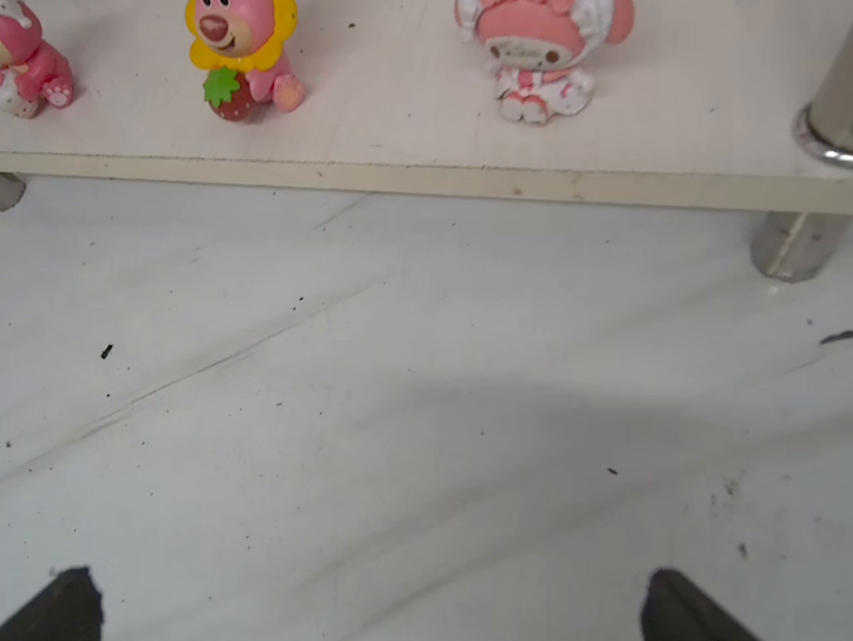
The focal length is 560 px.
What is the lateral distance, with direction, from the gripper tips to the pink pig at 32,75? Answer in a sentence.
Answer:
The off-center distance of the pink pig at 32,75 from the gripper centerline is 174 mm to the left.
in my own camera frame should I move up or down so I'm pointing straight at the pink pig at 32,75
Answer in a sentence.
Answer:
Judging by the wrist camera, the tool tip reaches alignment with the pink pig at 32,75 by moving up.
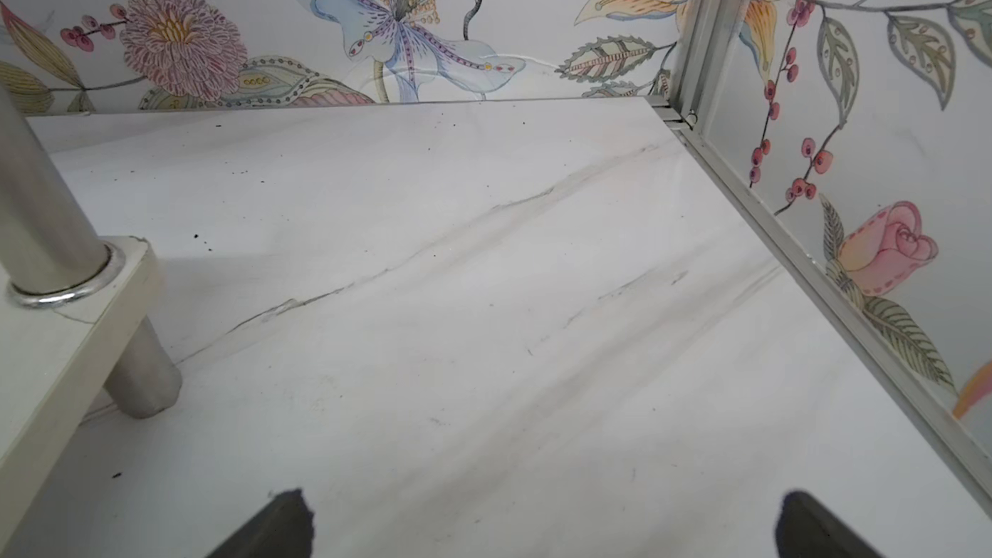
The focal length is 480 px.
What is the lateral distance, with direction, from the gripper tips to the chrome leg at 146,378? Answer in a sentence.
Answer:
The off-center distance of the chrome leg at 146,378 from the gripper centerline is 153 mm to the left.
